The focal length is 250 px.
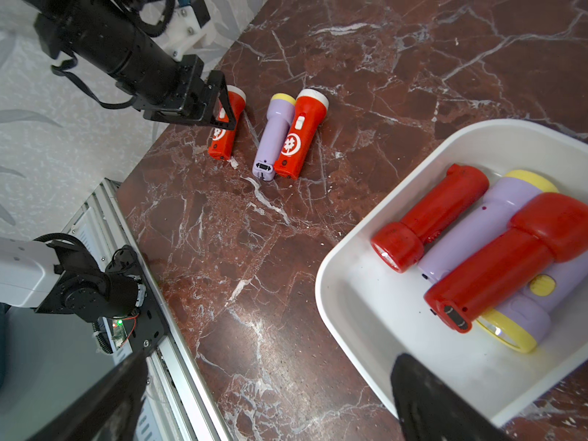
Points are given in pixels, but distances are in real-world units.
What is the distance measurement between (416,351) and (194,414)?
28.9 centimetres

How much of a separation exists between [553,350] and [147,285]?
1.601ft

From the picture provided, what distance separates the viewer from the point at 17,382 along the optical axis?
17.72 inches

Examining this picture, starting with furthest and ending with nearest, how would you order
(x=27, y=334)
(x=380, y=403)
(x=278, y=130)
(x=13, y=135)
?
(x=27, y=334), (x=13, y=135), (x=278, y=130), (x=380, y=403)

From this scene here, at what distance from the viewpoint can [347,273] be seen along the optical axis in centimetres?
30.8

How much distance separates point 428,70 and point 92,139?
2.111 ft

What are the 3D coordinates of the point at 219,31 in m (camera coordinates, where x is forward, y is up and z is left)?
(0.560, 0.409, 0.175)

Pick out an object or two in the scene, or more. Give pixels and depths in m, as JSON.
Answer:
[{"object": "white storage box", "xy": [362, 305], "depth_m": 0.295}]

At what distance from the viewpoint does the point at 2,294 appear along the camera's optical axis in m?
0.23

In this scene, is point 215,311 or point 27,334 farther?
point 27,334

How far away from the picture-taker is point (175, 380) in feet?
1.12

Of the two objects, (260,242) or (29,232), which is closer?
(260,242)

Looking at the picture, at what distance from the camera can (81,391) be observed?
38.7cm

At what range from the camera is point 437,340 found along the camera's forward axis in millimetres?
264

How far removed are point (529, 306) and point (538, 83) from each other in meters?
0.24

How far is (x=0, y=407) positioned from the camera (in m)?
0.45

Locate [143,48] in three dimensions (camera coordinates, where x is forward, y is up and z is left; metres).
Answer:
(0.243, 0.167, 0.158)

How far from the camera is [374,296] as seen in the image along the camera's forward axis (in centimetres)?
29.4
